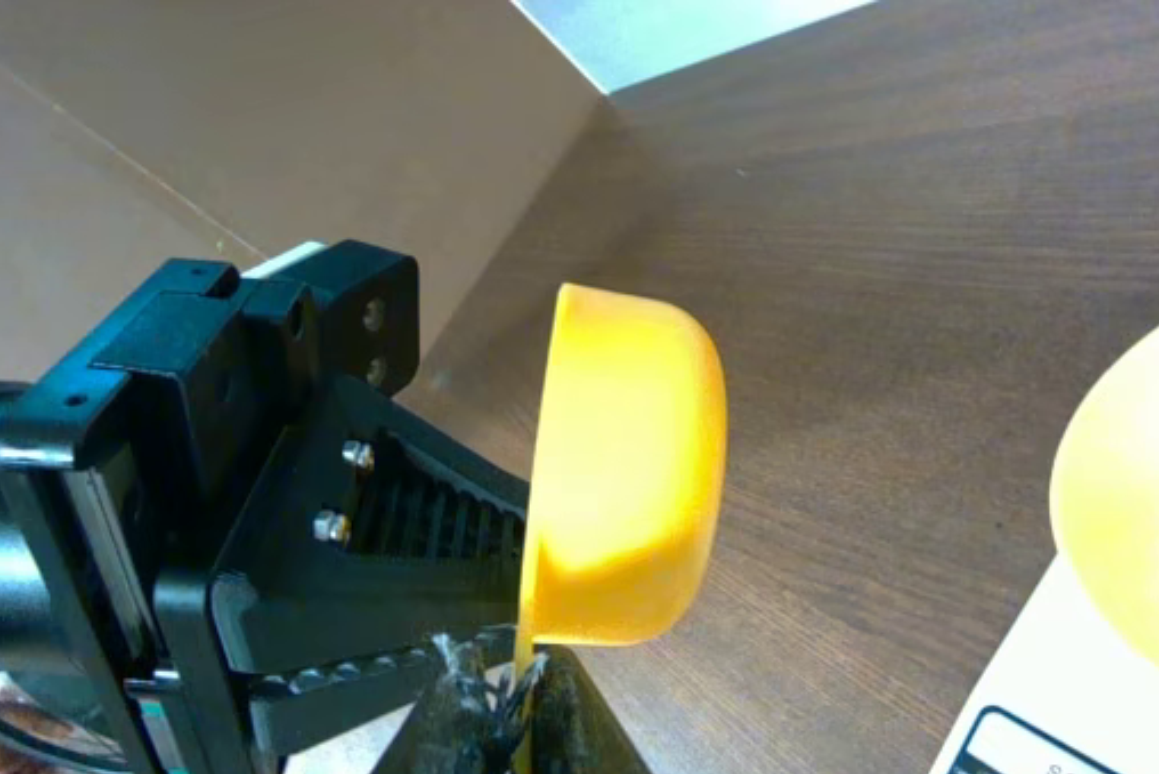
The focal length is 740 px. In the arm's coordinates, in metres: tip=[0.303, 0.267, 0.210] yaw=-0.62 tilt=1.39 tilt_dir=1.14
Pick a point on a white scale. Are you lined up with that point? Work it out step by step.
White scale: at (1089, 743)
Going straight down, the gripper lands: below the picture
Gap right in the picture ≈ 0.026 m
Gap up in the picture ≈ 0.051 m
Picture right, in the arm's axes = (cos(yaw), sin(yaw)) = (cos(-0.62), sin(-0.62)) = (0.814, -0.581)
Picture up, in the arm's axes = (-sin(yaw), cos(yaw)) = (0.581, 0.814)
Move = gap right × picture right + gap up × picture up = 0.026 × (0.814, -0.581) + 0.051 × (0.581, 0.814) = (0.051, 0.026) m
Goal = tip + move = (0.303, 0.267) + (0.051, 0.026) = (0.354, 0.293) m
Distance to move = √(0.051² + 0.026²) = 0.057 m
Lined up (within 0.02 m)? 0.057 ≥ 0.02, so no
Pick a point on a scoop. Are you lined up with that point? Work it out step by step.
Scoop: at (633, 407)
Going straight down, the gripper lands: below the picture
Gap right in the picture ≈ 0.029 m
Gap up in the picture ≈ 0.025 m
Picture right, in the arm's axes = (cos(yaw), sin(yaw)) = (cos(-0.62), sin(-0.62)) = (0.814, -0.581)
Picture up, in the arm's axes = (-sin(yaw), cos(yaw)) = (0.581, 0.814)
Move = gap right × picture right + gap up × picture up = 0.029 × (0.814, -0.581) + 0.025 × (0.581, 0.814) = (0.038, 0.004) m
Goal = tip + move = (0.303, 0.267) + (0.038, 0.004) = (0.341, 0.271) m
Distance to move = √(0.038² + 0.004²) = 0.038 m
Lined up (within 0.02 m)? 0.038 ≥ 0.02, so no
